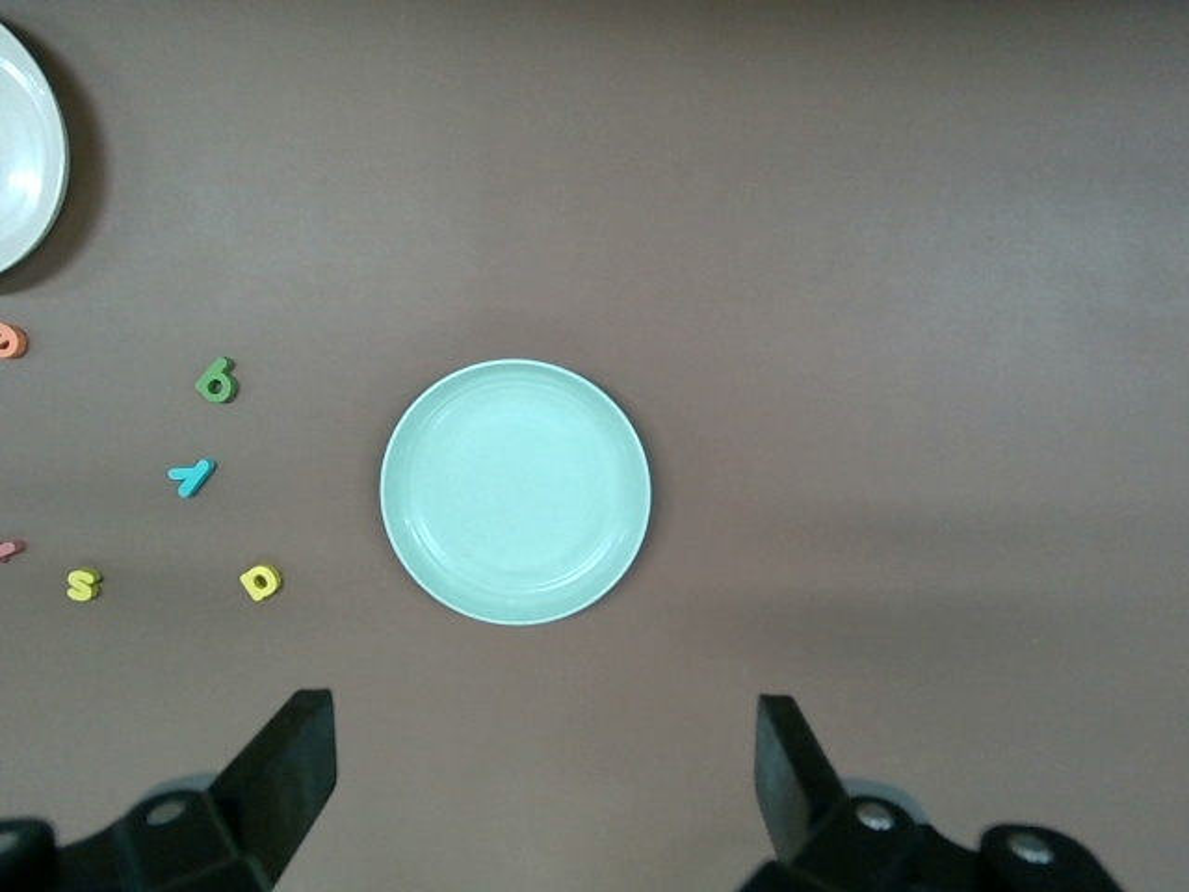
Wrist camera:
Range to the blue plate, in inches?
21.5 inches from the camera.
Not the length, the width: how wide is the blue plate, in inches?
Looks like 7.8 inches.
